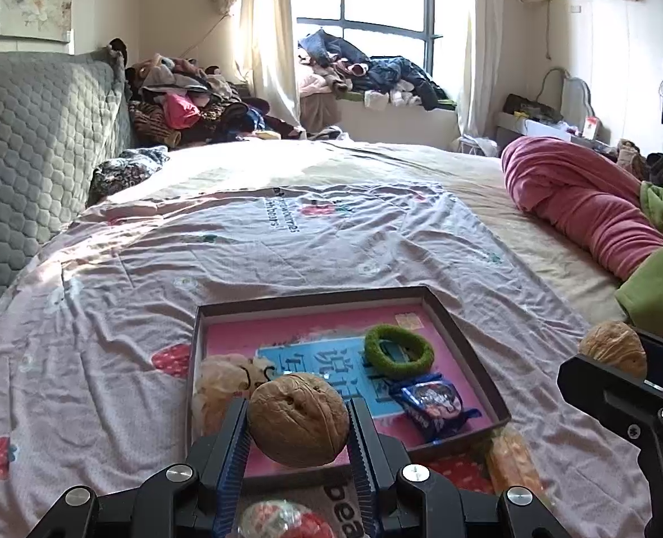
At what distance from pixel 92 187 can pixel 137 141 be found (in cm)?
56.2

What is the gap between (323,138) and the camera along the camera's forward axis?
223.6 cm

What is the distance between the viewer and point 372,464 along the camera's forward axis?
8.0cm

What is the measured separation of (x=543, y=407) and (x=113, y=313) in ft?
1.89

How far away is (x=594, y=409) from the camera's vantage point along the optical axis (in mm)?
89

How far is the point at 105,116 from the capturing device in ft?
3.48

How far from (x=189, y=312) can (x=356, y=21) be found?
344.3 centimetres

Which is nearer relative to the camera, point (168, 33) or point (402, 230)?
point (402, 230)

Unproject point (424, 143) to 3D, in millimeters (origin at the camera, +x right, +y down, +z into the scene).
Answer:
(805, -1095, 2793)

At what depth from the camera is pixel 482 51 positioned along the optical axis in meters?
2.33

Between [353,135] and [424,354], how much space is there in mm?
2576

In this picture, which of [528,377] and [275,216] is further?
[275,216]

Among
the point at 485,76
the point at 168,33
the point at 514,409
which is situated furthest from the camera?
the point at 485,76

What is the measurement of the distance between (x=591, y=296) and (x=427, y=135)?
8.316 ft

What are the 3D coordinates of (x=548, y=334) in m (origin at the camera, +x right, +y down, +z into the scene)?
(0.329, 0.085, 0.443)

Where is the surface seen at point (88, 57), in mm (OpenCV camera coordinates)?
(-1047, -1025, 1070)

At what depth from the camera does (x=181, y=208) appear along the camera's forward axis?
730 mm

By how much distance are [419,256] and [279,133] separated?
173.2 centimetres

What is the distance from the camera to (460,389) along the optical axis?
0.35m

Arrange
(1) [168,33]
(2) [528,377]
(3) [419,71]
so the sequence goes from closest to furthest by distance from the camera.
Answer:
(2) [528,377], (1) [168,33], (3) [419,71]

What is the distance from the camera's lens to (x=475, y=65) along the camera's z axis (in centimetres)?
237.0

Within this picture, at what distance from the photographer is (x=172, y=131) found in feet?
4.77
